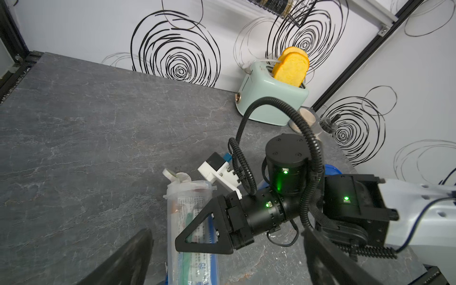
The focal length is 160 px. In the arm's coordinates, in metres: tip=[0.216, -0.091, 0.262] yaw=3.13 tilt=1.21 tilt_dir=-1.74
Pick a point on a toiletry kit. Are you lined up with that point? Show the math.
Toiletry kit: pixel (193, 264)
Where the gripper would land if it went straight down: (179, 265)
Offset right in the picture ≈ 0.016 m
Offset up in the picture ≈ 0.000 m
Picture right, in the arm's axes = (cos(yaw), sin(yaw)) = (cos(3.13), sin(3.13)) = (-1.000, 0.012)
Picture up, in the arm's axes = (-sin(yaw), cos(yaw)) = (-0.012, -1.000)
Move = offset right * picture right + offset up * picture up = 0.016 * (-1.000, 0.012) + 0.000 * (-0.012, -1.000) = (-0.016, 0.000) m
Target = tip + move = (0.216, -0.091) + (-0.016, 0.000) = (0.200, -0.091) m
Length of the move = sqrt((-0.016)^2 + 0.000^2) = 0.016 m
Lined up (within 0.02 m)? 0.016 < 0.02, so yes
